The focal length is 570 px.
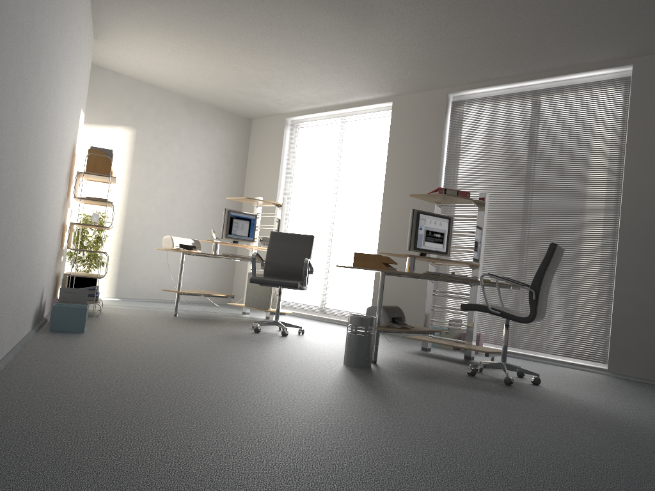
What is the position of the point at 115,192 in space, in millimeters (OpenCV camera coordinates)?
(-2812, -700, 7523)

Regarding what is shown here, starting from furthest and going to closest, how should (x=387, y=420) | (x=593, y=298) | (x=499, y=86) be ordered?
(x=499, y=86) → (x=593, y=298) → (x=387, y=420)

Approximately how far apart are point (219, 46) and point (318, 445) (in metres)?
5.13

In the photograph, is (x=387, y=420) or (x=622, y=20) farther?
(x=622, y=20)

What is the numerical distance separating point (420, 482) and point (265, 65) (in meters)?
5.64

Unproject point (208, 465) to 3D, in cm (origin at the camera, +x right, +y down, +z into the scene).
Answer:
(-39, 71, 184)

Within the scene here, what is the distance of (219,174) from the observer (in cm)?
874

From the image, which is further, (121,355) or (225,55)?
(225,55)

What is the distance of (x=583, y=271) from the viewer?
5.54 metres

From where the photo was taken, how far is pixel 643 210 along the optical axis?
5172mm

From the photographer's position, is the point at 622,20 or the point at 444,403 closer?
the point at 444,403

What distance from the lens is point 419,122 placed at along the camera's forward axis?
6.95 meters

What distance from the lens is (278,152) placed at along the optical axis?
28.4ft

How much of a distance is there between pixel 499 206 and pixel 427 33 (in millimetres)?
2027

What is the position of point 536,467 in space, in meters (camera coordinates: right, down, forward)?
(0.81, 0.86, 2.20)

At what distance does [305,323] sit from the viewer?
7.15m

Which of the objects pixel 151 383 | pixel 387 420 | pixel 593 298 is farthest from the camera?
pixel 593 298

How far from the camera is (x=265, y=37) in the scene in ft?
19.1

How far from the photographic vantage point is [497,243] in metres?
6.17

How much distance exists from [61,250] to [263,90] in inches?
134

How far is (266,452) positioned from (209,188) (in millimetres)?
6961

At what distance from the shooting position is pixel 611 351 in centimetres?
522

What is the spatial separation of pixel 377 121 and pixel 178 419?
19.6 feet
